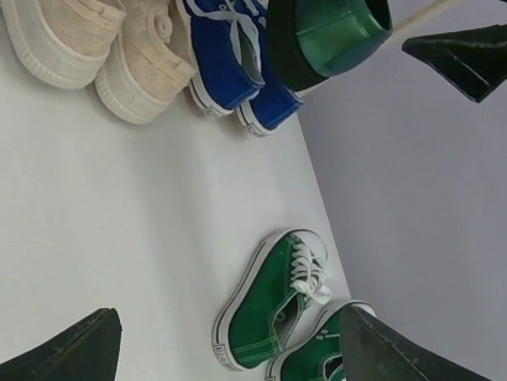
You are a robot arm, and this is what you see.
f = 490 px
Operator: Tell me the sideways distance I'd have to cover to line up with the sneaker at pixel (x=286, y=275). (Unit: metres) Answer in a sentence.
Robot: For the fingers to line up with the sneaker at pixel (x=286, y=275), the hand should shift 0.069 m right.
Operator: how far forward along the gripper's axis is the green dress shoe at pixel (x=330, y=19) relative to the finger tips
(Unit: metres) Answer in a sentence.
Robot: The along-axis distance from the fingertips to the green dress shoe at pixel (x=330, y=19) works out to 0.354 m.
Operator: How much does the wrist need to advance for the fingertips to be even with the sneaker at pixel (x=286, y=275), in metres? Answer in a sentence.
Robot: In the gripper's forward direction, the gap from the tips to the sneaker at pixel (x=286, y=275) measures 0.277 m.
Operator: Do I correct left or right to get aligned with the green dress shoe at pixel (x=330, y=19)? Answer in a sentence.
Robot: In this image, the green dress shoe at pixel (x=330, y=19) sits on the gripper's right.
